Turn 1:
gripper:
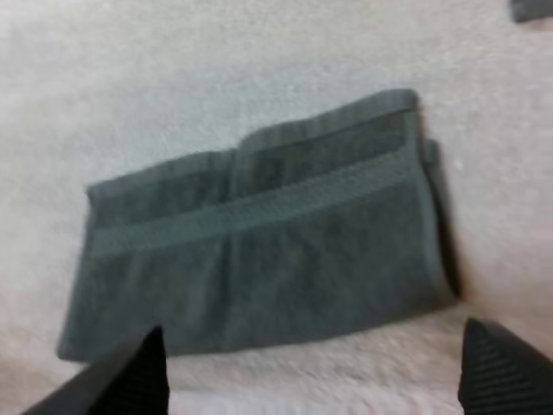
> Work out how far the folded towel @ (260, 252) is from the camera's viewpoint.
0.371 m
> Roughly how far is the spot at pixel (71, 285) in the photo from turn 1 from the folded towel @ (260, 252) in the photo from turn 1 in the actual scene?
0.180 m
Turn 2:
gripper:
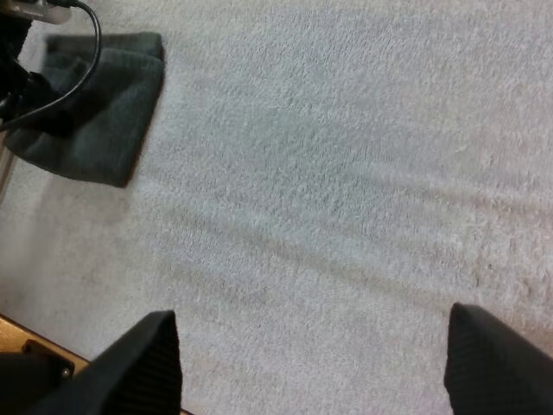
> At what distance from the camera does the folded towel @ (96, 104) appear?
0.541 m
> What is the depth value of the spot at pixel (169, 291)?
0.466 m
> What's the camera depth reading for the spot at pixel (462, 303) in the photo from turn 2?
0.342 m
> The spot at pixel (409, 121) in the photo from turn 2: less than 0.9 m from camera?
Yes
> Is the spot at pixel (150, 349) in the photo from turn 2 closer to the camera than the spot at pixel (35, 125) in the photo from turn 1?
Yes
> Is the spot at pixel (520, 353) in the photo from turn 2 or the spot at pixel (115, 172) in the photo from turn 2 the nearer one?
The spot at pixel (520, 353) in the photo from turn 2
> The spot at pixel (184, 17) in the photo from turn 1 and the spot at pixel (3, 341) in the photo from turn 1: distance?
0.323 m
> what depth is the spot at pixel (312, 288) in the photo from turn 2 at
0.398 m
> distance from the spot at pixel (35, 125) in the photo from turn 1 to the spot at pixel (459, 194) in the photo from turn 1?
0.403 m
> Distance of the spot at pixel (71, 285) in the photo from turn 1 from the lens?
0.444 m
